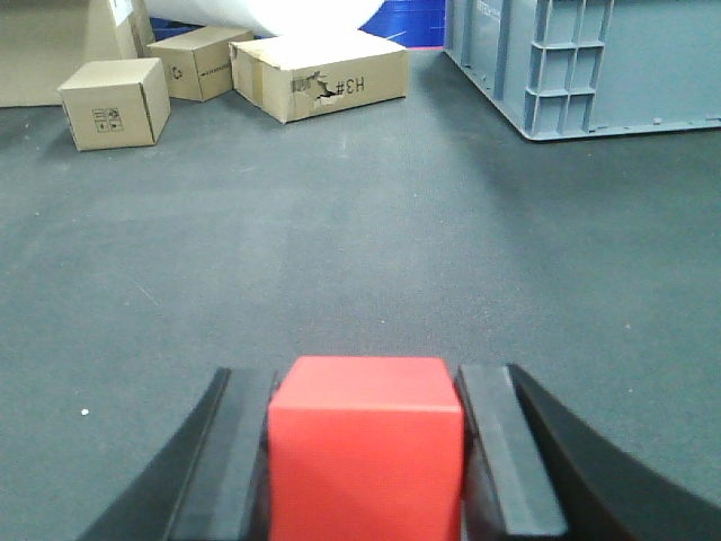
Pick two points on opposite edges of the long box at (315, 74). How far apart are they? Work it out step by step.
True size ≈ 32.3 cm
Endpoints: (235, 85), (407, 63)
Size in pixels = sqrt((407 - 235)^2 + (85 - 63)^2) = 173 px
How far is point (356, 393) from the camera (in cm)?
9.6
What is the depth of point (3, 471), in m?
0.37
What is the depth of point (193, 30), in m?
1.18
